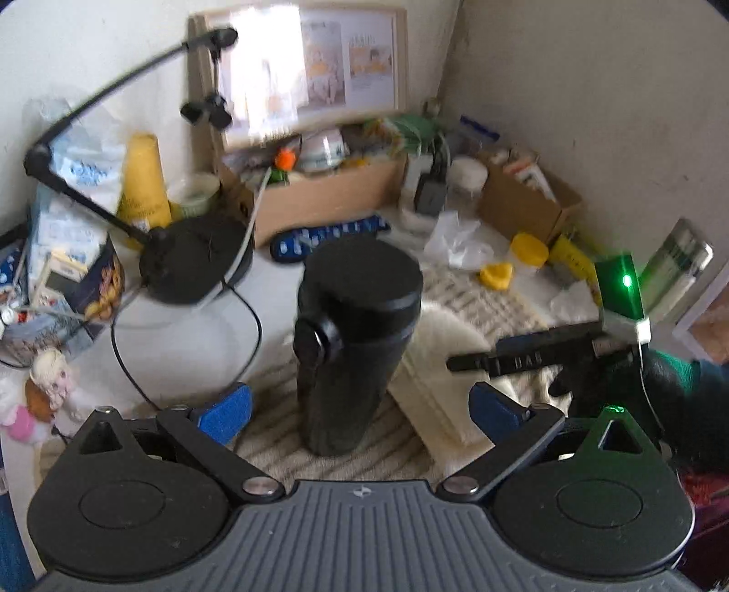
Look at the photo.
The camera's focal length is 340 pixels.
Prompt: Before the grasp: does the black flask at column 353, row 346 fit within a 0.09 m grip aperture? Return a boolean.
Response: true

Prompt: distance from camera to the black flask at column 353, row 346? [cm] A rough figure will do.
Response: 15

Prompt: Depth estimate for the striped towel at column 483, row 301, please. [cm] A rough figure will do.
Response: 45

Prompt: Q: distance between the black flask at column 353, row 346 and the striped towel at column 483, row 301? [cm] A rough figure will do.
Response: 35

